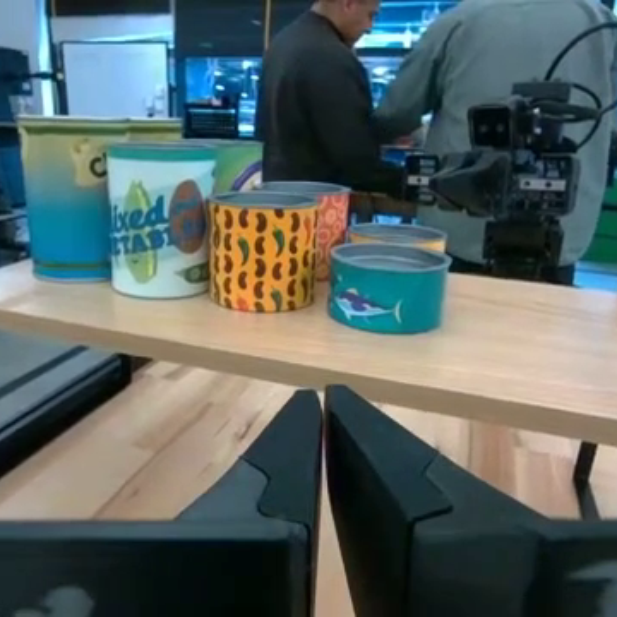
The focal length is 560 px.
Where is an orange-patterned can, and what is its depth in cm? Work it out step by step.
Position in the image: (264, 221)
Opposite edges: (211, 251), (314, 251)
Span in the image = 314 - 211 = 103 px
Physical span ≈ 5.7 cm
Depth = focal length × physical span / span in the image = 560 × 5.7 / 103 = 31.0 cm
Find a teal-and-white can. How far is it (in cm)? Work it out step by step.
Position in the image: (161, 170)
Opposite edges: (162, 143), (162, 297)
Span in the image = 297 - 143 = 154 px
Physical span ≈ 8.5 cm
Depth = focal length × physical span / span in the image = 560 × 8.5 / 154 = 30.9 cm
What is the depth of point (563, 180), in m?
0.51
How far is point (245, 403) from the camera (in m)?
0.52
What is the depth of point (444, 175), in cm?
54.1
